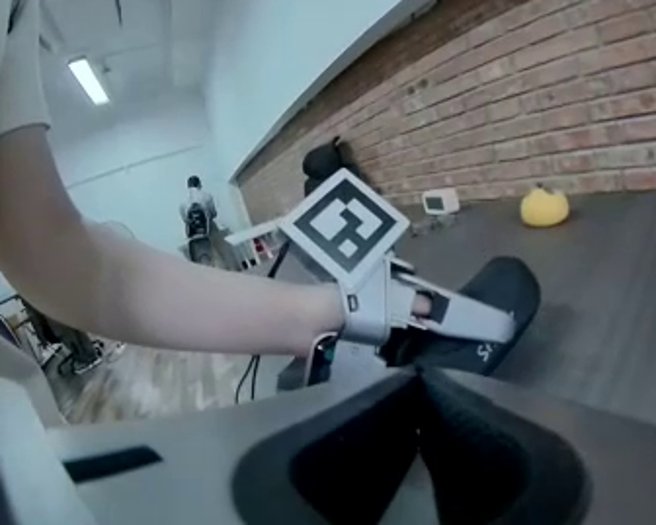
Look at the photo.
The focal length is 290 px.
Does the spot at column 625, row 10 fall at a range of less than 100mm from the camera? no
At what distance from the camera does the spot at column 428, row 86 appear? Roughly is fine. Roughly 839mm from the viewpoint.
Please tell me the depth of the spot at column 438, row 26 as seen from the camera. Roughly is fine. It's about 695mm away.
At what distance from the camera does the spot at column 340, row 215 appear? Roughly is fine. Roughly 205mm.
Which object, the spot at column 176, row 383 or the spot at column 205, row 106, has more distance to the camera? The spot at column 205, row 106 is further away.
